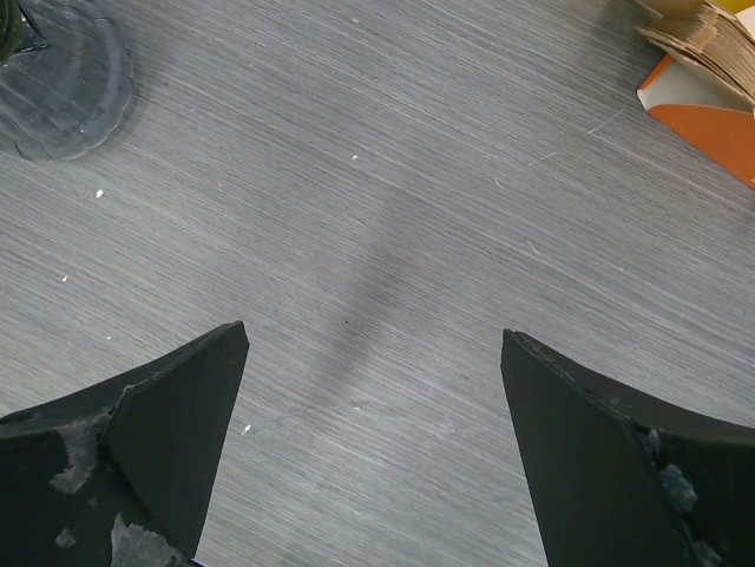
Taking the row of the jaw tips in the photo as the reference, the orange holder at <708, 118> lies above it.
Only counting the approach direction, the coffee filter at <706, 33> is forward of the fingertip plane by 13.2 cm.
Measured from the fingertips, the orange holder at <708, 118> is 24.5 cm away.
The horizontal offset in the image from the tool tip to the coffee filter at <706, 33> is 14.6 cm to the right.
